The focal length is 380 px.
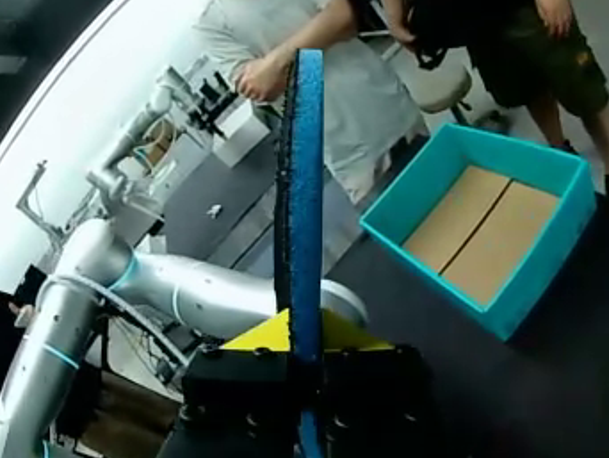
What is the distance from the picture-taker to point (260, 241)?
4.411ft

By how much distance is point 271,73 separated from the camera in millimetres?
863

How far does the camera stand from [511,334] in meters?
0.549

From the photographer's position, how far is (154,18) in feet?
12.215

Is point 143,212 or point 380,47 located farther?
point 143,212

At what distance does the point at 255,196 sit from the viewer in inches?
62.35

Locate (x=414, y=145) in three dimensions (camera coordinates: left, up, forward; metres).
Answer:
(-0.329, 0.245, 1.066)

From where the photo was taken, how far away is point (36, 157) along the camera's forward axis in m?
3.802

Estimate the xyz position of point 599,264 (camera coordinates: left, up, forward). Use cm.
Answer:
(-49.4, -8.2, 48.8)

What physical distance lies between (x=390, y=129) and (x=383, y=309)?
0.548m

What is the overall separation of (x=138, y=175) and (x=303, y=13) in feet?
12.973

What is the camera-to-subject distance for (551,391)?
0.445 metres

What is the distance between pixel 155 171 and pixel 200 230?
2789 millimetres

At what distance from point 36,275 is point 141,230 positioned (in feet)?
6.459

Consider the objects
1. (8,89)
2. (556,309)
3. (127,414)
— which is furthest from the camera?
(8,89)

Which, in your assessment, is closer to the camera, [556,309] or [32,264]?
[556,309]

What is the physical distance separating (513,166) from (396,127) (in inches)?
18.07

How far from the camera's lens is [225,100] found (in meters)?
3.520

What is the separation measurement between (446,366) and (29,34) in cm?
512.3

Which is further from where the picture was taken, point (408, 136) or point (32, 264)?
point (32, 264)

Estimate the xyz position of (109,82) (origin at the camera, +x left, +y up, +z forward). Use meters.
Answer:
(2.382, 1.683, 3.830)

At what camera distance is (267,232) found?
1340 millimetres

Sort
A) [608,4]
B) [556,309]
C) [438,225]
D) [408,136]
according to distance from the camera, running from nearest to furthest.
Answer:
1. [556,309]
2. [438,225]
3. [408,136]
4. [608,4]
